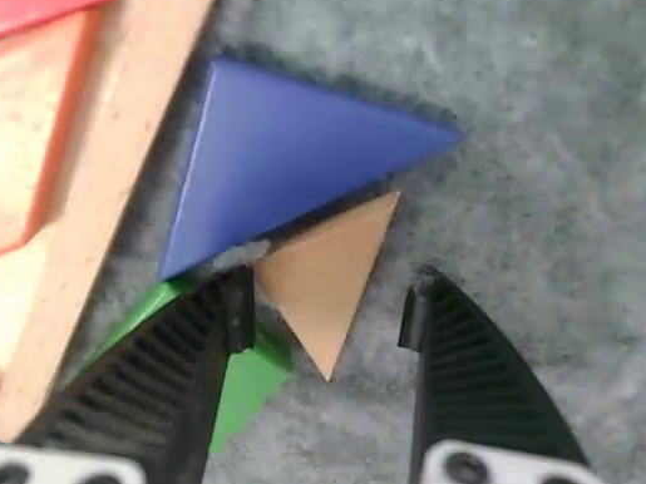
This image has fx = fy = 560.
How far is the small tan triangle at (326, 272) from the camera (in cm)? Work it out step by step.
True size ~ 2.1 cm
Endpoints: (271, 252), (365, 287)
Apparent size = sqrt((365 - 271)**2 + (287 - 252)**2) = 100 px
Distance = focal length * true size / apparent size = 560 * 2.1 / 100 = 11.8 cm
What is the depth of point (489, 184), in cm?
11.7
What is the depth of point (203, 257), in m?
0.116
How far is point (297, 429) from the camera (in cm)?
14.2
